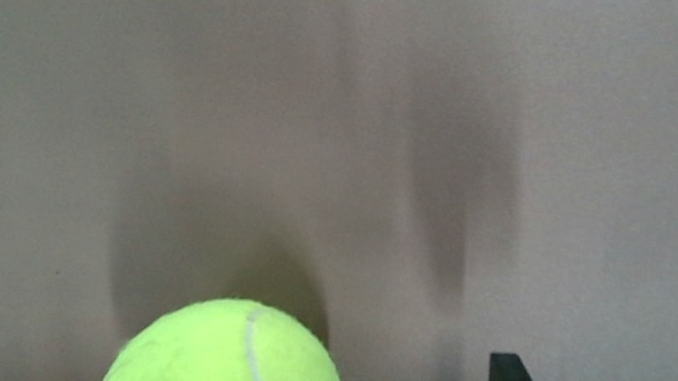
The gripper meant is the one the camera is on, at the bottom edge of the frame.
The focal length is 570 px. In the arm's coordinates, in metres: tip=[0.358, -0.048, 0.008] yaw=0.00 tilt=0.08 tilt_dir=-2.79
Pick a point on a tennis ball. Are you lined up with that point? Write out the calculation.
Tennis ball: at (238, 378)
Where the gripper would land: (327, 366)
Offset right in the image ~ -0.016 m
Offset up in the image ~ 0.014 m (measured parallel to the ground, though from here the point appears below the landing spot)
Image right, in the arm's axes = (cos(yaw), sin(yaw)) = (cos(0.00), sin(0.00)) = (1.000, 0.000)
Image up, in the arm's axes = (-sin(yaw), cos(yaw)) = (0.000, 1.000)
Move = offset right * image right + offset up * image up = -0.016 * (1.000, 0.000) + 0.014 * (0.000, 1.000) = (-0.016, 0.014) m
Target = tip + move = (0.358, -0.048) + (-0.016, 0.014) = (0.342, -0.034) m
Length of the move = sqrt((-0.016)**2 + 0.014**2) = 0.021 m
Lined up (within 0.02 m)? 0.021 >= 0.02, so no
